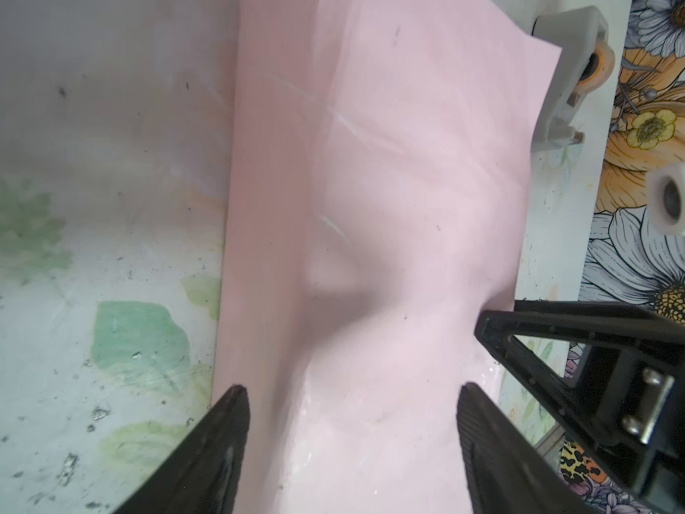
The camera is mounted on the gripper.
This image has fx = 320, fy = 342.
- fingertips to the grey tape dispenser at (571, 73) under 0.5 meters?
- yes
